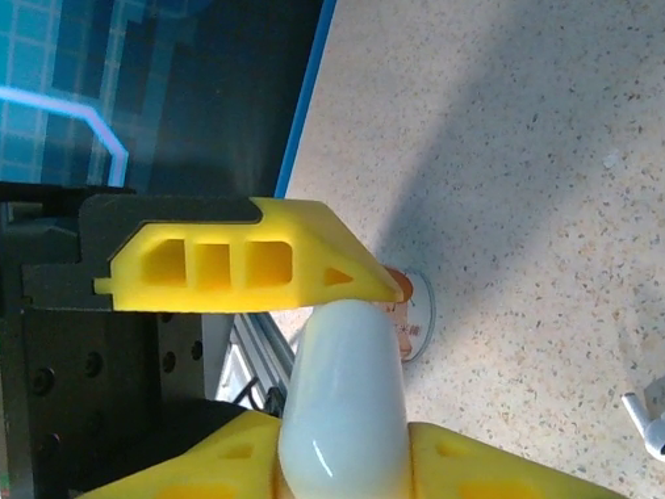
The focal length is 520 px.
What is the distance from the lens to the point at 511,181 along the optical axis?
323mm

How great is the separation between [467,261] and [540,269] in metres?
0.063

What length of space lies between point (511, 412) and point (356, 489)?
253 millimetres

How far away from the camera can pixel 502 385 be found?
304 mm

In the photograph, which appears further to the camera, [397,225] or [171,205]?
[397,225]

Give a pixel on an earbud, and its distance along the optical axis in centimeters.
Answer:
(660, 428), 20.8 centimeters

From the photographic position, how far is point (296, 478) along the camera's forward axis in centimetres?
7.3

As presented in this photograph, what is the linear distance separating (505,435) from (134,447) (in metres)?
0.221

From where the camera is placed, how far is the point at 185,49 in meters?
0.658

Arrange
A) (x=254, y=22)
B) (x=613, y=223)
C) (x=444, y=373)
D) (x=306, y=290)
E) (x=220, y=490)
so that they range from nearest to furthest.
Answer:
(x=220, y=490) < (x=306, y=290) < (x=613, y=223) < (x=444, y=373) < (x=254, y=22)

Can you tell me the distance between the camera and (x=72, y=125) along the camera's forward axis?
2.093 feet

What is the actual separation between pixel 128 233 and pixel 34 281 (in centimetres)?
2.5

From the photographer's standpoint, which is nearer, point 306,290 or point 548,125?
point 306,290

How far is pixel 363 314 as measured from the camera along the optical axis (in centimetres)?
10.3

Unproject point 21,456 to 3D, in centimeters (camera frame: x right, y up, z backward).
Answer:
(-7.3, -4.9, -12.0)

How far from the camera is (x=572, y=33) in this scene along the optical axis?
0.975 ft

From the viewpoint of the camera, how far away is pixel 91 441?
0.136 metres

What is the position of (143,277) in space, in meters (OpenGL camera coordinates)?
(-0.041, -0.006, -0.113)
